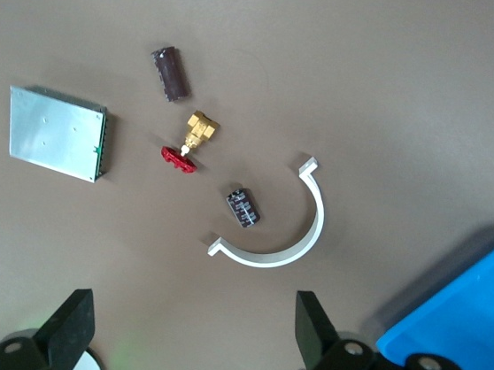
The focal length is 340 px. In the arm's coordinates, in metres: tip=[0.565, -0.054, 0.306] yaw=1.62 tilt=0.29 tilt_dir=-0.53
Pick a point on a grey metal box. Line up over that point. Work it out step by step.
Grey metal box: at (58, 134)
Where the gripper would land: (245, 150)
Offset right in the image ≈ -0.244 m
Offset up in the image ≈ 0.027 m
Image right, in the arm's axes = (cos(yaw), sin(yaw)) = (cos(1.62), sin(1.62)) = (-0.049, 0.999)
Image up, in the arm's axes = (-sin(yaw), cos(yaw)) = (-0.999, -0.049)
Move = offset right * image right + offset up * image up = -0.244 * (-0.049, 0.999) + 0.027 * (-0.999, -0.049) = (-0.015, -0.245) m
New position = tip + move = (0.565, -0.054) + (-0.015, -0.245) = (0.550, -0.299) m
Length of the move = sqrt((-0.015)^2 + (-0.245)^2) = 0.245 m
Already lined up (within 0.02 m)? 0.245 >= 0.02, so no
